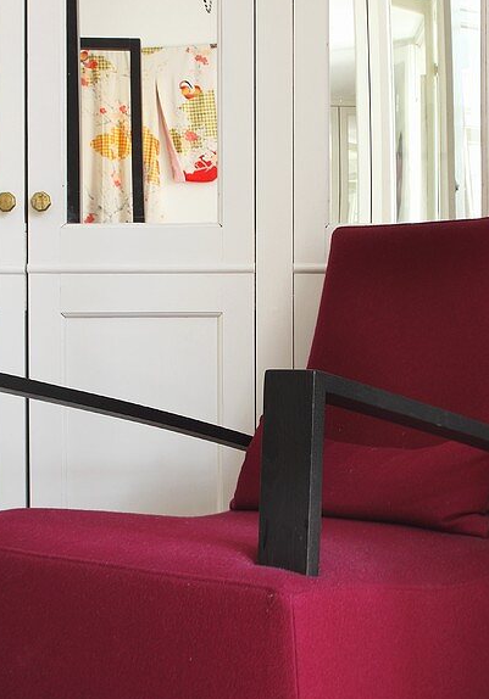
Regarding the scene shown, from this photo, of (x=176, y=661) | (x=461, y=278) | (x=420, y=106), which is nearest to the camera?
(x=176, y=661)

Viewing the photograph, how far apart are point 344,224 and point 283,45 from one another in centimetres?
38

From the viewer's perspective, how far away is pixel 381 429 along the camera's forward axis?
1.88 meters

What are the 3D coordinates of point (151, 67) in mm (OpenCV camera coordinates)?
(-184, -561, 2350)

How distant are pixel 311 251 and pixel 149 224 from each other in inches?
12.8

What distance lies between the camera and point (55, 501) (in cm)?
234

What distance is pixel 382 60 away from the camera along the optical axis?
234cm

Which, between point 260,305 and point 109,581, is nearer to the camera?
point 109,581

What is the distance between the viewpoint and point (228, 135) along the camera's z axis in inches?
92.4

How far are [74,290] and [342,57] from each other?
703 mm

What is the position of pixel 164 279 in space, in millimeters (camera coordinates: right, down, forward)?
(-159, -139, 2343)

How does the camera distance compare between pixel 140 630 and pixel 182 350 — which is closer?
pixel 140 630

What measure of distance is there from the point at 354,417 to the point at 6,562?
68 centimetres

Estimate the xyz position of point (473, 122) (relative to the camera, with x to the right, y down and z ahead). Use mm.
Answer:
(456, -452, 2338)

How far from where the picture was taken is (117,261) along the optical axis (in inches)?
92.4

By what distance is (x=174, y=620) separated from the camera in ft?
4.17

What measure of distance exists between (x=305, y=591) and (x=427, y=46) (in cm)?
144

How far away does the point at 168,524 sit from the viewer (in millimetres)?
1603

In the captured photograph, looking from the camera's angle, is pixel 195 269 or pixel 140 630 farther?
pixel 195 269

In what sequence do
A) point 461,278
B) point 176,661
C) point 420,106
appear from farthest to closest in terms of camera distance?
point 420,106, point 461,278, point 176,661

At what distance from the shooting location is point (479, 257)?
1.83 meters

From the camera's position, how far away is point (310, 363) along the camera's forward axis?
200 centimetres

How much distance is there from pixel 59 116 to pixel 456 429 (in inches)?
51.1
